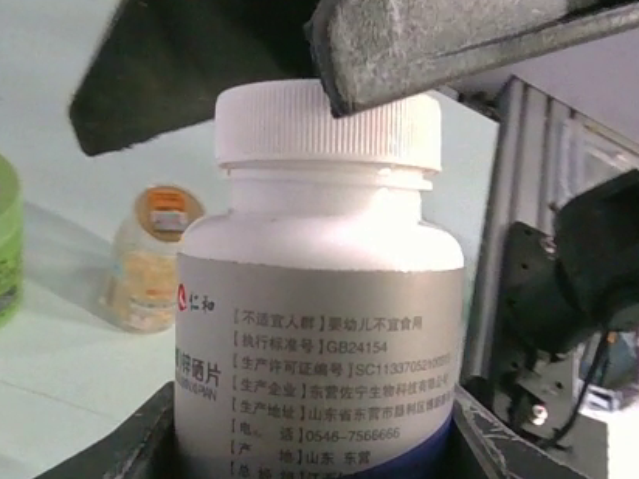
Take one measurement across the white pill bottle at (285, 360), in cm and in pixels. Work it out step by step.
True span ≈ 4.9 cm
Opposite edges: (178, 357), (458, 365)
Apparent span = √((458 − 178)² + (365 − 357)²) = 280 px
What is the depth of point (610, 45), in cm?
66.3
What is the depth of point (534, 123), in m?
0.687
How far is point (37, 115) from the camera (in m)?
0.466
